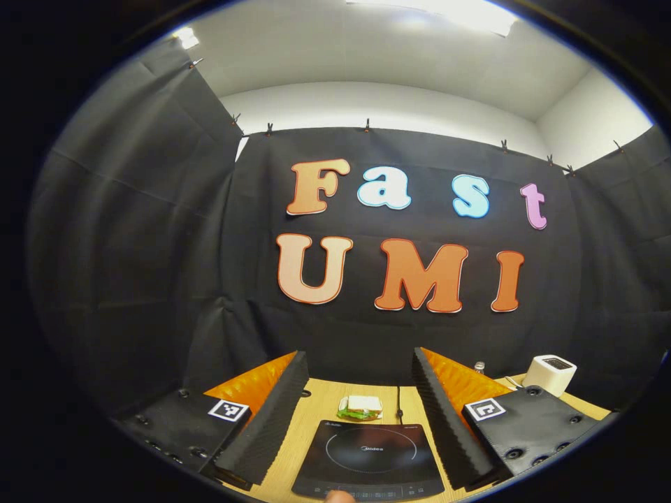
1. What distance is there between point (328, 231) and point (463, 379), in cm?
79.9 cm
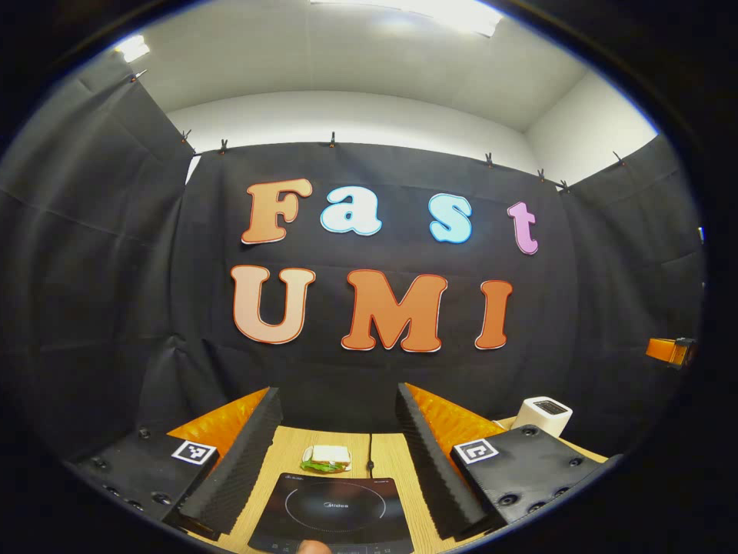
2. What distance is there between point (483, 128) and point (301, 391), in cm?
193.2 cm
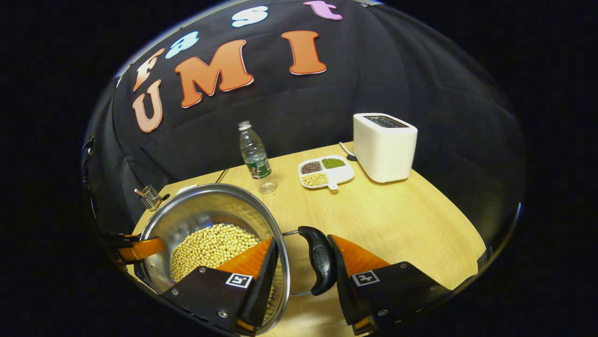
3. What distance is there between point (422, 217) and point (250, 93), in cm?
72.1 cm
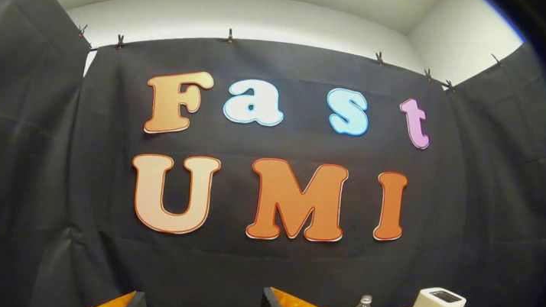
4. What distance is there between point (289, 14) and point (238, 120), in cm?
95.7 cm
